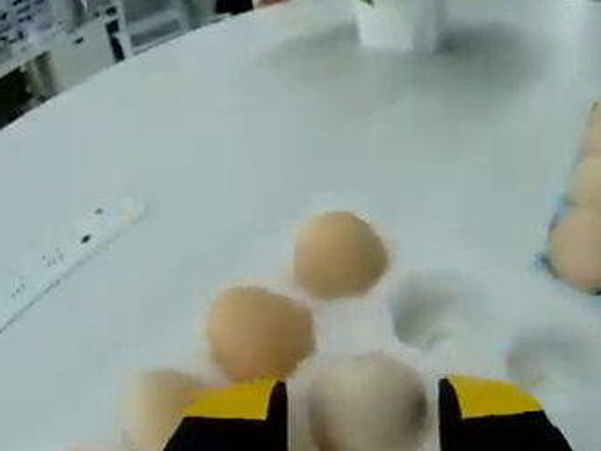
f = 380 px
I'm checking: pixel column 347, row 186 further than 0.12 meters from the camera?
Yes
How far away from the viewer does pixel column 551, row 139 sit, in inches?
It's about 10.9 inches away.
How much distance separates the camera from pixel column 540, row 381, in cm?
11.3 centimeters, roughly.
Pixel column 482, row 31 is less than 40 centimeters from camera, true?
No
